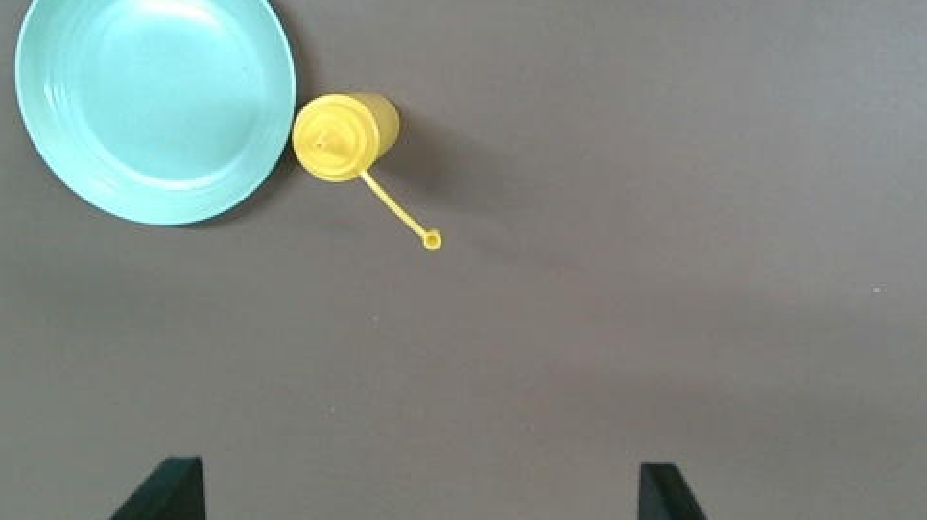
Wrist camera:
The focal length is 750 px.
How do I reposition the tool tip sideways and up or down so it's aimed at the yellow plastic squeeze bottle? 2.3 in to the left and 2.9 in up
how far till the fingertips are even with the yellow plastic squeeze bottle 9.5 in
